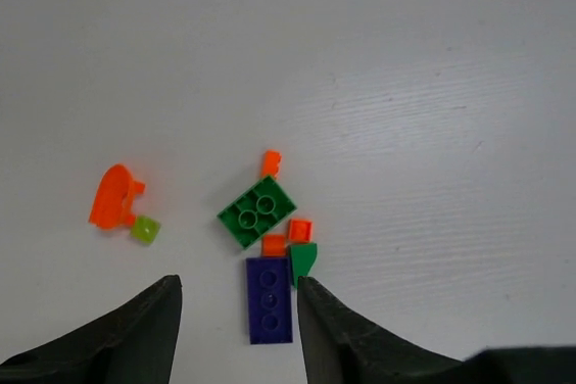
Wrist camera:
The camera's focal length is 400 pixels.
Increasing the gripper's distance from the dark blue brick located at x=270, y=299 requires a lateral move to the left.
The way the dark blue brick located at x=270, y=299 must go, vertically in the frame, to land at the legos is up.
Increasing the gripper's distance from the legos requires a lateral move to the left.
